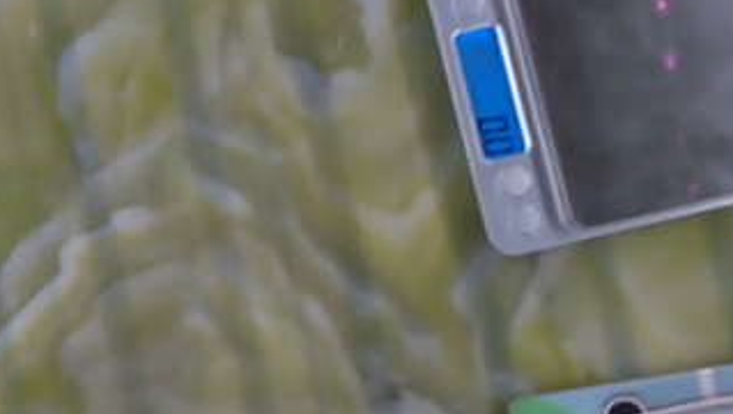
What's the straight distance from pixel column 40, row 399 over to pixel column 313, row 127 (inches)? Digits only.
5.1

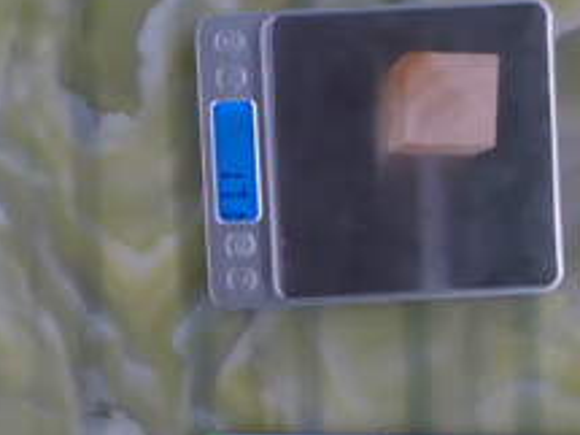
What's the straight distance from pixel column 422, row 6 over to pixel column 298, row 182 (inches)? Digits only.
3.0

